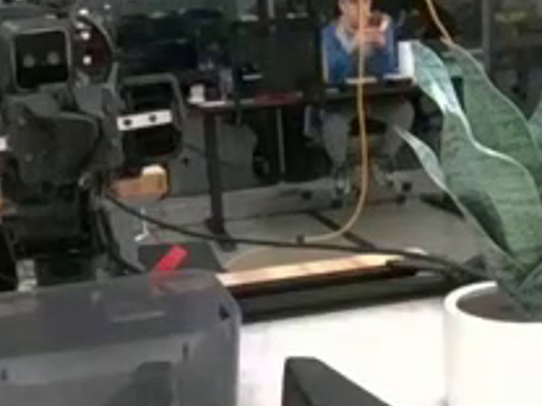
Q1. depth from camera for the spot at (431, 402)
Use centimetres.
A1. Roughly 57.2 centimetres.

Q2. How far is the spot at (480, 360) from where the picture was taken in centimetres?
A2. Roughly 52.0 centimetres.

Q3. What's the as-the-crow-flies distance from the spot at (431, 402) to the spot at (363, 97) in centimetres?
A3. Roughly 326.3 centimetres.

